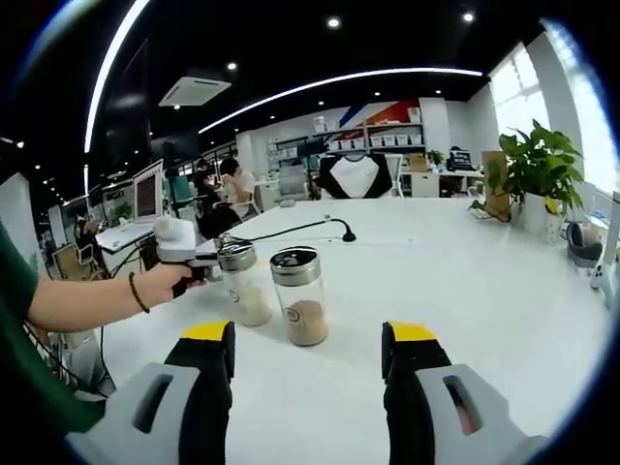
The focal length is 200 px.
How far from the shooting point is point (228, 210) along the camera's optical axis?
2.092 metres

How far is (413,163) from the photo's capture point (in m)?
2.467

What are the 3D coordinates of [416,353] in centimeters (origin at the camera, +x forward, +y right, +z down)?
(6.7, 4.6, 5.2)

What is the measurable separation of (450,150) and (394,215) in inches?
108.16

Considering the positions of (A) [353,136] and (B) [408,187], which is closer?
(B) [408,187]

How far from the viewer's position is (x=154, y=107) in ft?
7.469

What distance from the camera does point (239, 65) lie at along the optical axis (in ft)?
7.545

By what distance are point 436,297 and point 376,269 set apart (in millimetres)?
141

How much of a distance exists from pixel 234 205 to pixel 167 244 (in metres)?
1.993

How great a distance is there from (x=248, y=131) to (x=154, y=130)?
328.3 centimetres

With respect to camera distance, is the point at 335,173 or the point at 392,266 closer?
the point at 392,266

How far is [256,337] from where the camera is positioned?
25.6 centimetres

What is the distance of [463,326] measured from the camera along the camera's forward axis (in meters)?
0.195

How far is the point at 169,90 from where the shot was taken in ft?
6.042

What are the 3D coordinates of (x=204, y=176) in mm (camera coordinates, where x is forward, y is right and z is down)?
(3658, -2085, -1106)

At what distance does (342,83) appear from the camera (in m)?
3.798

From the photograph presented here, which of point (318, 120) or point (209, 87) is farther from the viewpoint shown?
point (318, 120)
